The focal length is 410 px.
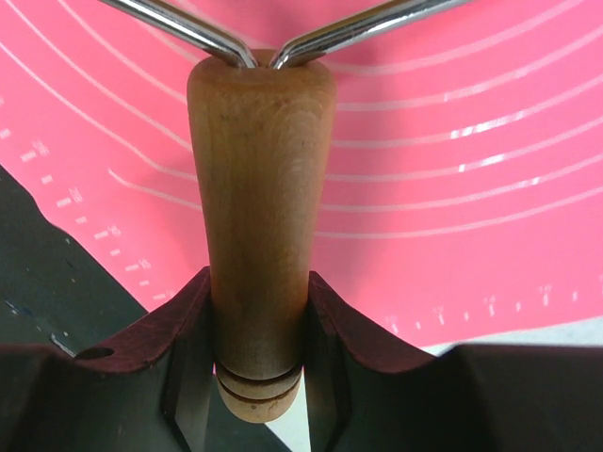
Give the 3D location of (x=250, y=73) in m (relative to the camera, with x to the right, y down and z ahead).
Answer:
(-0.010, -0.030, 0.081)

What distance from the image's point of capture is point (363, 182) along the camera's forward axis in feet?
0.433

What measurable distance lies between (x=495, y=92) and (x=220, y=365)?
11.0 cm

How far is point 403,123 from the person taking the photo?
118 millimetres

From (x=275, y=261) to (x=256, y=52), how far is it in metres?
0.048

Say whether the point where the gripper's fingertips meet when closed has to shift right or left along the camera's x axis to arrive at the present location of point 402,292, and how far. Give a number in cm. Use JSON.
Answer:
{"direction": "right", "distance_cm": 5.5}

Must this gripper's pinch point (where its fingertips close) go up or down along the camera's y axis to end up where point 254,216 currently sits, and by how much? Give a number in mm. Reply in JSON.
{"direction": "up", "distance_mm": 20}

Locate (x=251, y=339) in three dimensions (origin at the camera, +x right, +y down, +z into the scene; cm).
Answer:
(-1.4, 3.2, 11.5)

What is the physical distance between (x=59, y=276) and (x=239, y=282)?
11.1 centimetres

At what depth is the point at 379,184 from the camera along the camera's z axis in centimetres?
13.2

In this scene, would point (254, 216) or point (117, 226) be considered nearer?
point (254, 216)

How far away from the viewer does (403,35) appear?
0.102 meters

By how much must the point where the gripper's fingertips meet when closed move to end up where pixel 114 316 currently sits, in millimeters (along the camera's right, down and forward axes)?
(-73, 25, 39)

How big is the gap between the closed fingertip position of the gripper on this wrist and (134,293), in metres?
0.064

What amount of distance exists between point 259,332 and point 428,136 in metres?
0.074

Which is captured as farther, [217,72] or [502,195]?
[502,195]

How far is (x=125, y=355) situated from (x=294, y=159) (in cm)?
5.0

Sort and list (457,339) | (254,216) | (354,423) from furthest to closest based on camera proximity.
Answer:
1. (457,339)
2. (254,216)
3. (354,423)

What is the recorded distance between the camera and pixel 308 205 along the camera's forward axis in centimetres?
9.7

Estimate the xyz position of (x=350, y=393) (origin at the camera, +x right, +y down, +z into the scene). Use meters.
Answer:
(0.008, 0.027, 0.067)

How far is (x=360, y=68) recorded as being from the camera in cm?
10.8

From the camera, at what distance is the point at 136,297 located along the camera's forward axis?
176mm

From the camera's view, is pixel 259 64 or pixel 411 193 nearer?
pixel 259 64

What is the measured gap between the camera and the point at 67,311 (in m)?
0.185

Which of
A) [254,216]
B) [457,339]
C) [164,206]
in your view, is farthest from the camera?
[457,339]

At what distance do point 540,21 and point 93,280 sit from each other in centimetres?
17.7

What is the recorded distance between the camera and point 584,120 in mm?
116
